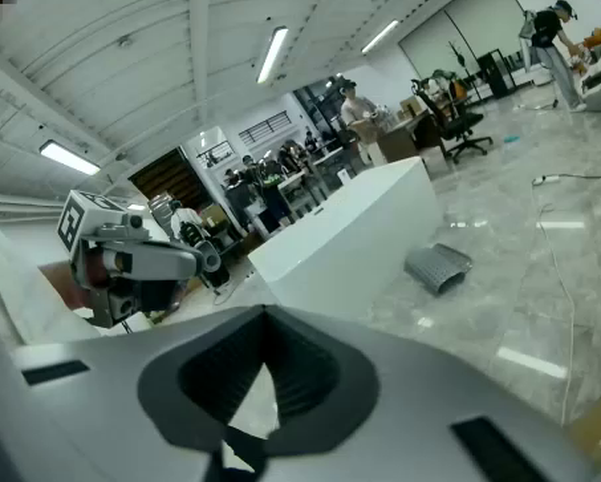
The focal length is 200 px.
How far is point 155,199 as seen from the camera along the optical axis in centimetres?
312.5

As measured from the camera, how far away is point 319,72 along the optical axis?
3.963 metres

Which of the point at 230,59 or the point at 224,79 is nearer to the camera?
the point at 230,59

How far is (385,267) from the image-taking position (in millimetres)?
1289

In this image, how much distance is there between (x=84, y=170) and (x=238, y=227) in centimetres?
286.2

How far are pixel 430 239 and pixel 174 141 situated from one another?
4152 mm

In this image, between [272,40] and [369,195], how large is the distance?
2.339 meters

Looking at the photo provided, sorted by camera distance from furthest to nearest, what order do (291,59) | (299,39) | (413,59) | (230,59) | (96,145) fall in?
(413,59) > (291,59) > (299,39) > (230,59) > (96,145)

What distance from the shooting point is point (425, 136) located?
2423mm

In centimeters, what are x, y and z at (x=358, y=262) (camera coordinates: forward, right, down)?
(118.6, 34.3, 12.8)

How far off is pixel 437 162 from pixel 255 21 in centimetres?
314.2

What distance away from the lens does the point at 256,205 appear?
11.067ft

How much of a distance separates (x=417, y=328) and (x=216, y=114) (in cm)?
432.9

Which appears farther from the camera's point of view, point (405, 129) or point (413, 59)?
point (413, 59)

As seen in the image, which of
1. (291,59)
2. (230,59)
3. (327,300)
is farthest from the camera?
(291,59)

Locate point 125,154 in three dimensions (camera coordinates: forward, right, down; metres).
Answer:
(1.998, -2.488, -1.158)

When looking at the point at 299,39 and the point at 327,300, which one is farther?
the point at 299,39

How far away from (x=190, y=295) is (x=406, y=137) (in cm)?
396.2

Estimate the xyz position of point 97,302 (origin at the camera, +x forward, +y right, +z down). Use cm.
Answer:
(14.5, -20.5, 7.5)

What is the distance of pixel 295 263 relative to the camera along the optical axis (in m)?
1.048

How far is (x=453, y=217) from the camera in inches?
58.16

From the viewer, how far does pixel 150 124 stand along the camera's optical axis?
2177 mm

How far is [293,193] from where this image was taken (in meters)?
4.178
